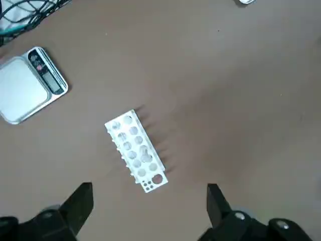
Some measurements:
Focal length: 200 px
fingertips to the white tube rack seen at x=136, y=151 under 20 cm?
No
